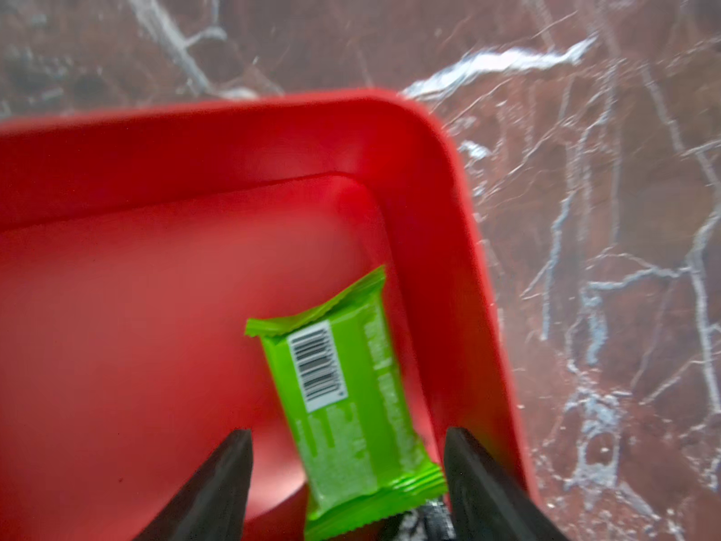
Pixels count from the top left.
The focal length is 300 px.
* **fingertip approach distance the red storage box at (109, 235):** 38 millimeters
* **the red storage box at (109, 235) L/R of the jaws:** Left
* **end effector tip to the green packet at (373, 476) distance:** 23 millimeters
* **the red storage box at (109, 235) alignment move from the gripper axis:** 83 millimeters left; 50 millimeters up
